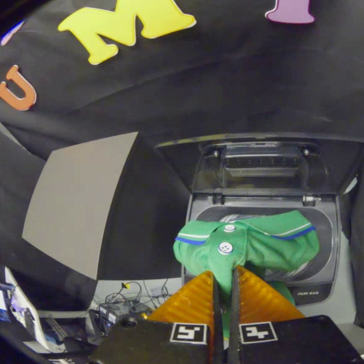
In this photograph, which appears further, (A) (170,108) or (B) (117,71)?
(A) (170,108)

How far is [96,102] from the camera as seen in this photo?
26.85 inches

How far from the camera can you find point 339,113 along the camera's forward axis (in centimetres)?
52.5

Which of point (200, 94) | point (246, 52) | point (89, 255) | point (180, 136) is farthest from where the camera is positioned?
point (180, 136)

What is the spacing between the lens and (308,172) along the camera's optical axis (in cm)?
32.1

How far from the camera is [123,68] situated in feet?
1.72

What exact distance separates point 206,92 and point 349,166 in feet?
1.76

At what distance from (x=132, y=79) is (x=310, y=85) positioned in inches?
23.98

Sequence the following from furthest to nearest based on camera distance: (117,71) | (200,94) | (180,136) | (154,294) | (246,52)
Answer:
(154,294), (180,136), (200,94), (117,71), (246,52)

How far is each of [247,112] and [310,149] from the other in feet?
1.62

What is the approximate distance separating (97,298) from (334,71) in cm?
198.0

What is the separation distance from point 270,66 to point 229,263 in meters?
0.65

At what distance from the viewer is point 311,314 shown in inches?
25.87

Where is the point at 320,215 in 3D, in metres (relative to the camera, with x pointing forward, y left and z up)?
(0.383, -0.327, -0.090)

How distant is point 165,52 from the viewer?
46.7cm

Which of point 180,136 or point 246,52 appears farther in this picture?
point 180,136

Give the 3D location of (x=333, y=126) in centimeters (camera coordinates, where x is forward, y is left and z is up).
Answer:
(59.9, -59.3, 27.8)

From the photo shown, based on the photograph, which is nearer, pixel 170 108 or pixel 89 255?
pixel 89 255

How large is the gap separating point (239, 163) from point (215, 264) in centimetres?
25.2

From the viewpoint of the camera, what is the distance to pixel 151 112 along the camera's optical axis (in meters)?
0.74

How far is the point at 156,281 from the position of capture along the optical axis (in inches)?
43.02

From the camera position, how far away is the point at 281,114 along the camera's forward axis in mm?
662

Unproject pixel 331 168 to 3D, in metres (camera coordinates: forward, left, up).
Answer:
(0.289, -0.272, 0.034)
